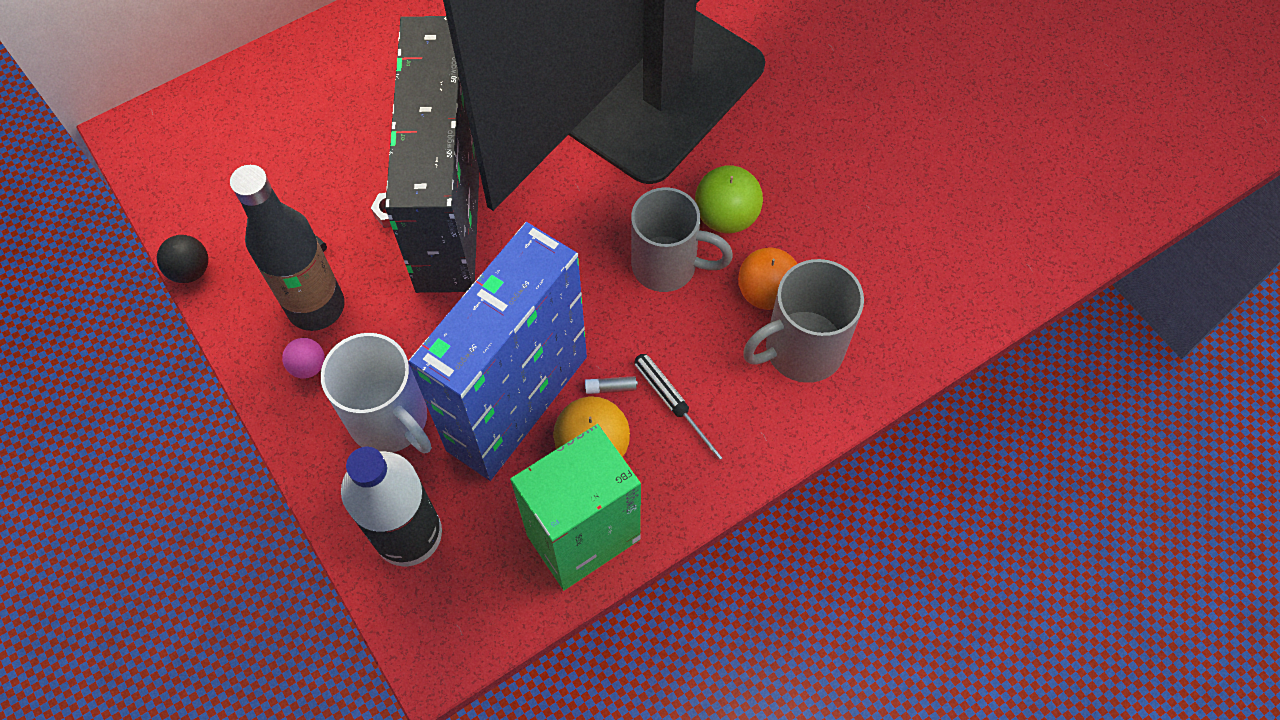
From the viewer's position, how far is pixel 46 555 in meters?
2.072

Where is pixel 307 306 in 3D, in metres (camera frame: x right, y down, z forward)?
(-0.323, -0.052, 1.156)

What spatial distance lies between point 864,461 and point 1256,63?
0.999 metres

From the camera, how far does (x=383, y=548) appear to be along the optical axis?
1.051 meters

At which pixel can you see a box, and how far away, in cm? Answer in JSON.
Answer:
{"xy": [579, 506], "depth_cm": 95.3}

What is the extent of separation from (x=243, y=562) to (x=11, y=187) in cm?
95.1

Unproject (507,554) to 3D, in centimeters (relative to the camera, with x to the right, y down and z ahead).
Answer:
(-12.3, 18.1, 110.9)

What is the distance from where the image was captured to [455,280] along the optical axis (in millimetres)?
1198

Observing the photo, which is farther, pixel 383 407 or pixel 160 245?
pixel 160 245

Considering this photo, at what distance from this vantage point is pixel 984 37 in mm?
1359

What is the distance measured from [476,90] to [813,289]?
1.248ft

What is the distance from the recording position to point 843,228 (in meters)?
1.255

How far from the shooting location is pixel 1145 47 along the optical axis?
1354 millimetres

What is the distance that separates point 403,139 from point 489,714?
1170 mm

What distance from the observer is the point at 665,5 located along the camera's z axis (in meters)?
1.151

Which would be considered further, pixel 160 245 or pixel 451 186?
pixel 160 245

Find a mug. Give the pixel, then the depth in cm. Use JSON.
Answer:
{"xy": [815, 309], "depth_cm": 120.1}

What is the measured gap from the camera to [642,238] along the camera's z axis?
3.745ft

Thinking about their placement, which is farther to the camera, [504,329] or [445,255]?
[445,255]
